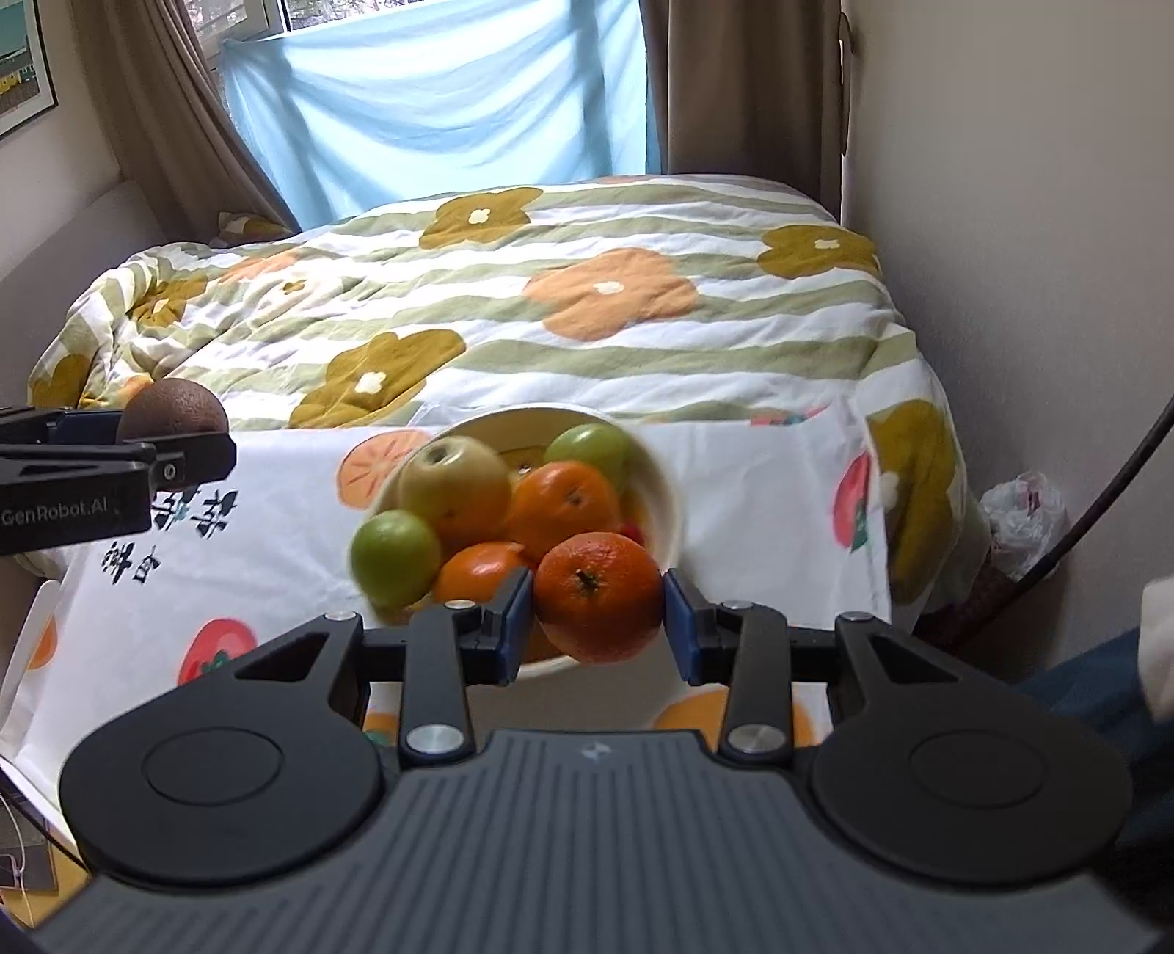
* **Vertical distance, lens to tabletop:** 28.9 cm
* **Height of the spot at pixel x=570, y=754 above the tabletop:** 22.5 cm
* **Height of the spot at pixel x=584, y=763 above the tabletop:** 22.6 cm
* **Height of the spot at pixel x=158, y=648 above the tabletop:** 0.0 cm
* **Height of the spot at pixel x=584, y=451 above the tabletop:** 5.0 cm
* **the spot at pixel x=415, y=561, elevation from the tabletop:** 6.1 cm
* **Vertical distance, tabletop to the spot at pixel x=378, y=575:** 6.0 cm
